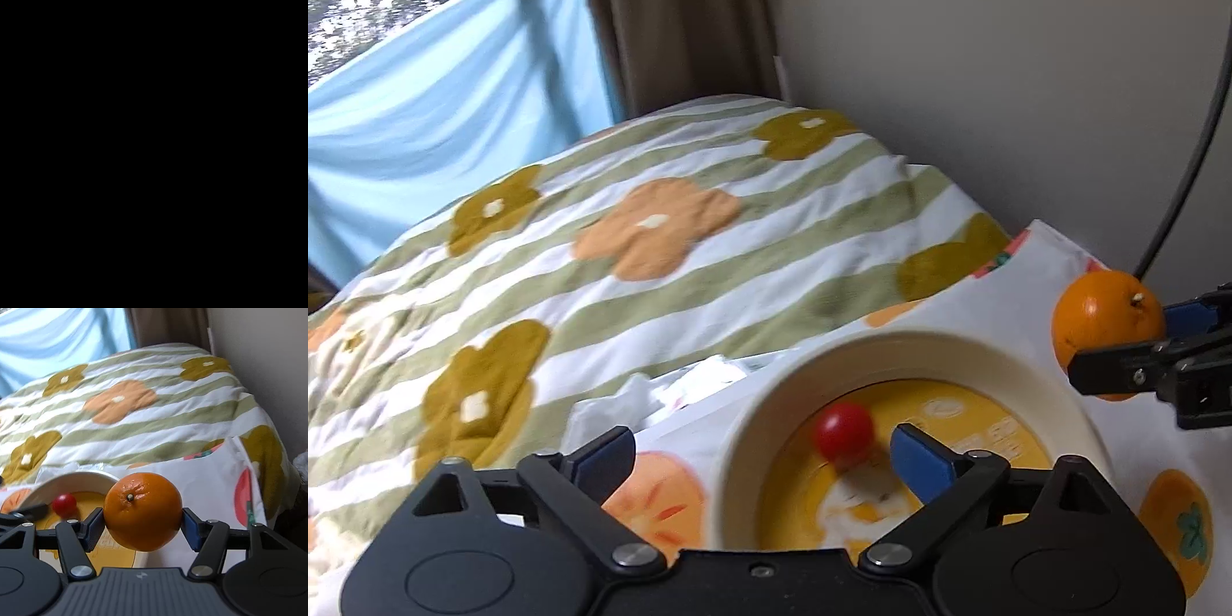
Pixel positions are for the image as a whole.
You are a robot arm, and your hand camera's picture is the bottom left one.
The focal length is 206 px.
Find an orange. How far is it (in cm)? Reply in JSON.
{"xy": [141, 510], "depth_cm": 11.6}
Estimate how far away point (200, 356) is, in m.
0.89
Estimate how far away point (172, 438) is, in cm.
56.5
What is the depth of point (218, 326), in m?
0.92
